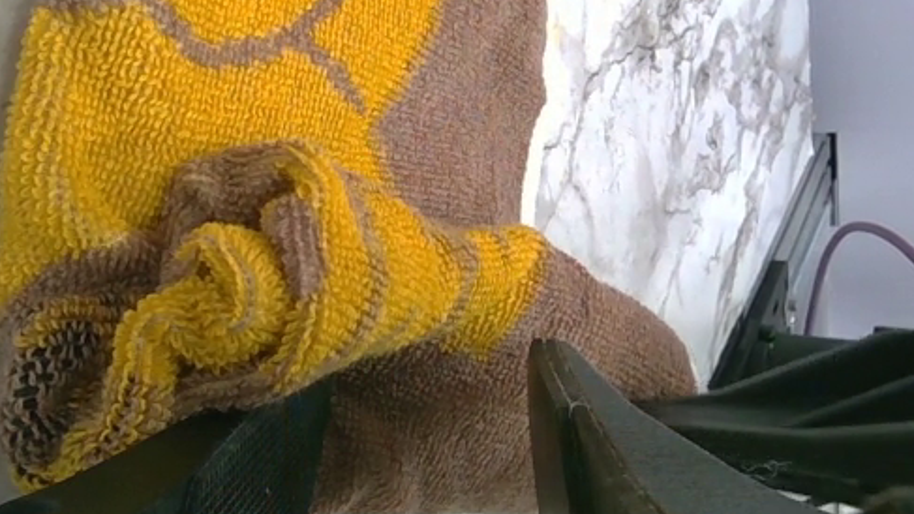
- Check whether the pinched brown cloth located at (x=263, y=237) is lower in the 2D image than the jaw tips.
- no
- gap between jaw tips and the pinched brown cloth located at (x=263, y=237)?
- 1.9in
